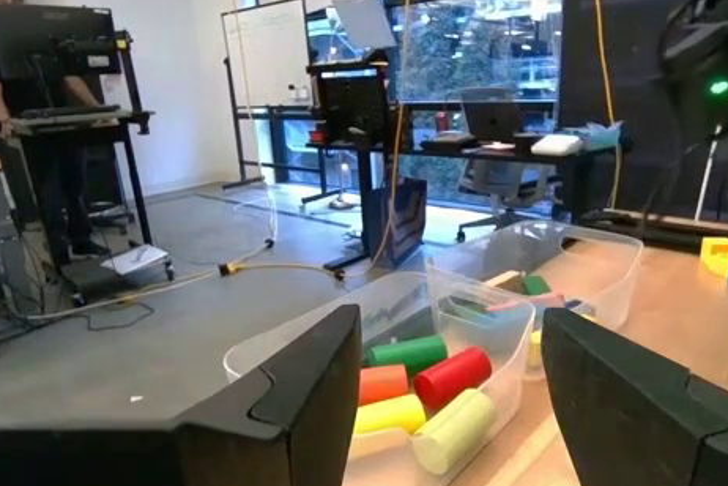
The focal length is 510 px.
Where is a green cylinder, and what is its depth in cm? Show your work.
Location: (418, 354)
Endpoints: (369, 365), (447, 350)
Apparent span = √((447 − 369)² + (365 − 350)²) = 79 px
True span ≈ 6.4 cm
Distance from the camera = focal length × true span ÷ apparent span = 510 × 6.4 ÷ 79 = 41.3 cm
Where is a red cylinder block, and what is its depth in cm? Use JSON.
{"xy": [460, 373], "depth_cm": 38.7}
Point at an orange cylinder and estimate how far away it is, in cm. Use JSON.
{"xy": [383, 379], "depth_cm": 37.9}
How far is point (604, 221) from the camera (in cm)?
80.9
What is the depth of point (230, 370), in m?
0.31
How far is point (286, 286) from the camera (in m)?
2.84
